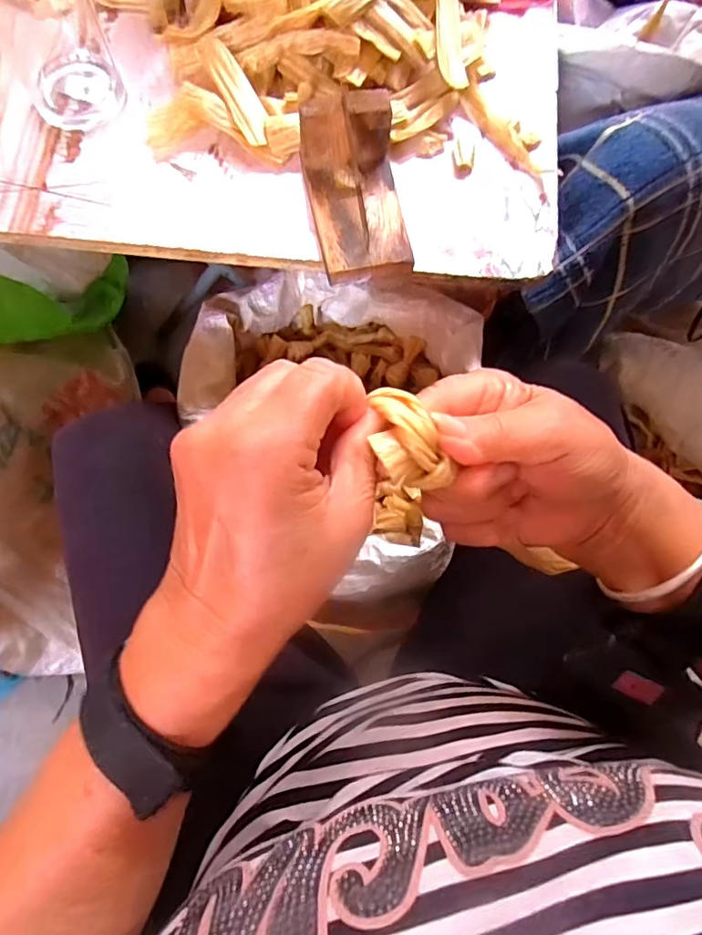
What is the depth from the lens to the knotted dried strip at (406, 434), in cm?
20.7
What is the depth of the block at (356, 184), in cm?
35.7
